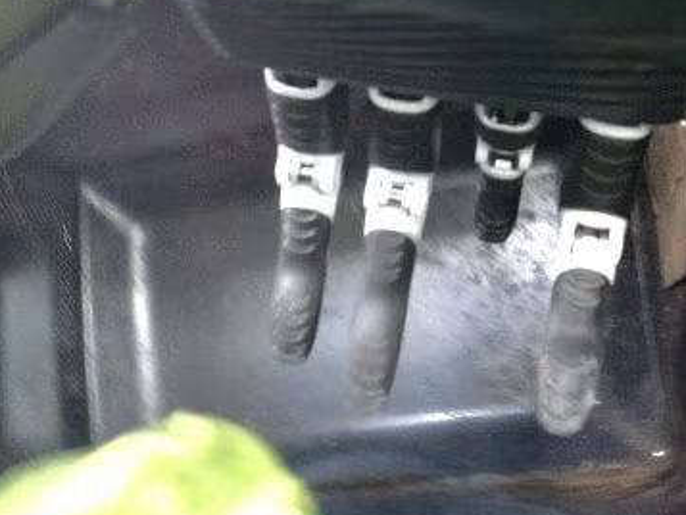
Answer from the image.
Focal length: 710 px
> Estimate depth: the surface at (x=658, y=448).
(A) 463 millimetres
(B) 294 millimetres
B
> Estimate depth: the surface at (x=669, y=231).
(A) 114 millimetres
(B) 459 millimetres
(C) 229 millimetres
C
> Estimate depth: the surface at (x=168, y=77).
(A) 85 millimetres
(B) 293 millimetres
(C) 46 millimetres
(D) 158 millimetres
B
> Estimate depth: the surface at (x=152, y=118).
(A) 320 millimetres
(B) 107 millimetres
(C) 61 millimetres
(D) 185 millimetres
A
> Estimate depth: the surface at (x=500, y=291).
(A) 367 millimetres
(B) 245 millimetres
A
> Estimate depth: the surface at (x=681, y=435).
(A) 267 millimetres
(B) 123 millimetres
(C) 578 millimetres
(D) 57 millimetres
A
